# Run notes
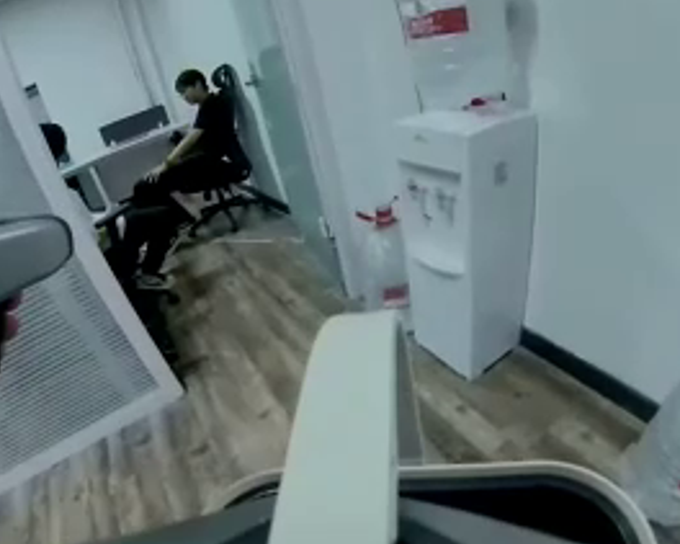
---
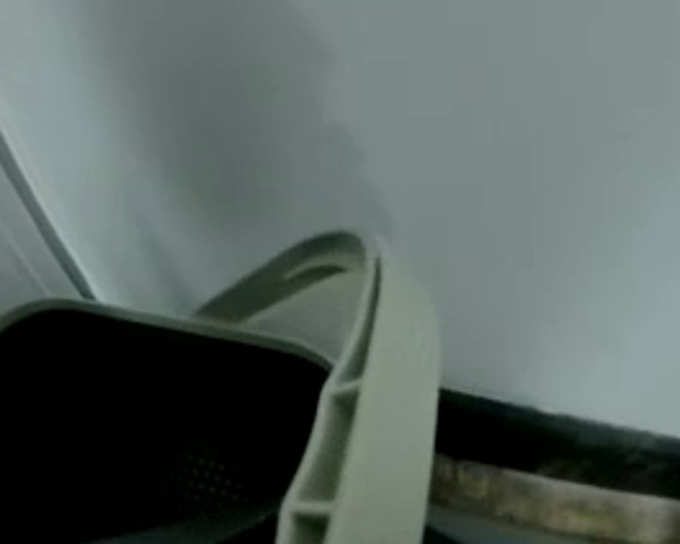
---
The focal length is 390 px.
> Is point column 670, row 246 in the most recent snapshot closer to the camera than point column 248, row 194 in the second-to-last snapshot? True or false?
True.
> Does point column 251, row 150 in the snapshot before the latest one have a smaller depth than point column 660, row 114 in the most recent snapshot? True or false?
False.
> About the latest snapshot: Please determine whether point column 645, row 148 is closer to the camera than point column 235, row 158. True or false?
True.
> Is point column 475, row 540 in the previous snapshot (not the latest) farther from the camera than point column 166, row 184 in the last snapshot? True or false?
False.
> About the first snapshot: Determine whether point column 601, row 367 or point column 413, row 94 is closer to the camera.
Point column 601, row 367.
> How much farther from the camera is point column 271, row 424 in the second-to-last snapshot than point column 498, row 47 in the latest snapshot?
1.21 meters.
